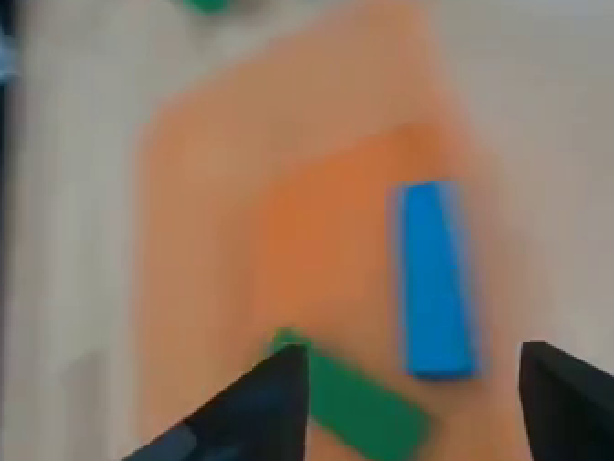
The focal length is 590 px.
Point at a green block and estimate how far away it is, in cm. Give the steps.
Location: (377, 421)
Opposite edges: (326, 427), (359, 372)
Apparent size = sqrt((359 - 326)**2 + (427 - 372)**2) = 64 px
Actual size ~ 2.6 cm
Depth = focal length * actual size / apparent size = 590 * 2.6 / 64 = 24.0 cm
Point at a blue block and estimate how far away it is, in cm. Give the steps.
Location: (434, 284)
Opposite edges: (430, 184), (441, 377)
Apparent size = sqrt((441 - 430)**2 + (377 - 184)**2) = 193 px
Actual size ~ 7.6 cm
Depth = focal length * actual size / apparent size = 590 * 7.6 / 193 = 23.2 cm
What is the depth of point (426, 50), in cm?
27.5
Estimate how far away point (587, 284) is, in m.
0.211
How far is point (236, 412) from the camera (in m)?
0.075
